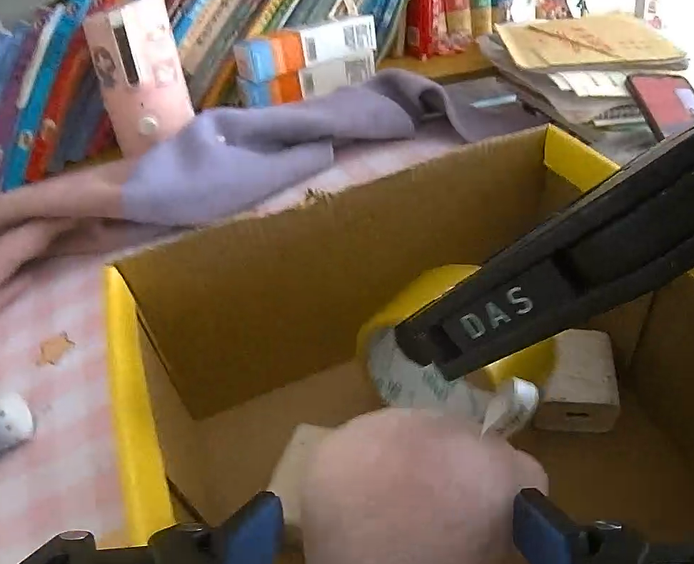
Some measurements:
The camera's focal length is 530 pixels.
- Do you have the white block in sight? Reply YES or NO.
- YES
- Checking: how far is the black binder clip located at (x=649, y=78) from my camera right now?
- I can't tell, because I don't see any black binder clip.
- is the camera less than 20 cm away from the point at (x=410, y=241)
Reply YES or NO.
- NO
